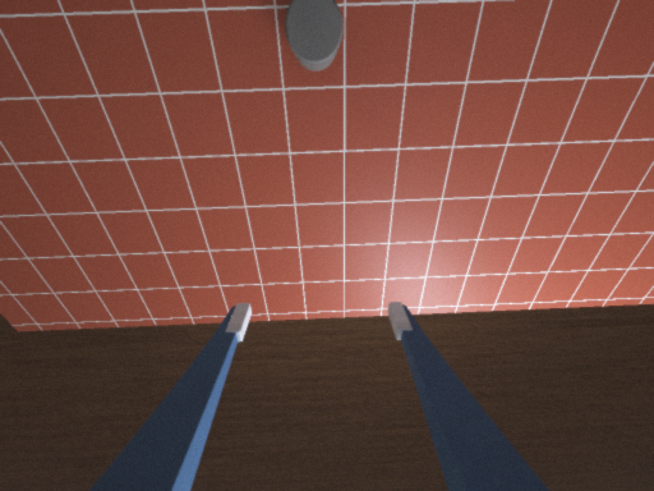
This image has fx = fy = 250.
dist the spot at <95, 467> to the cylinder at <314, 32> - 116.8 inches.
depth reading for the cylinder at <314, 32> - 5.1 inches.
depth to the spot at <552, 426> - 68.3 inches.
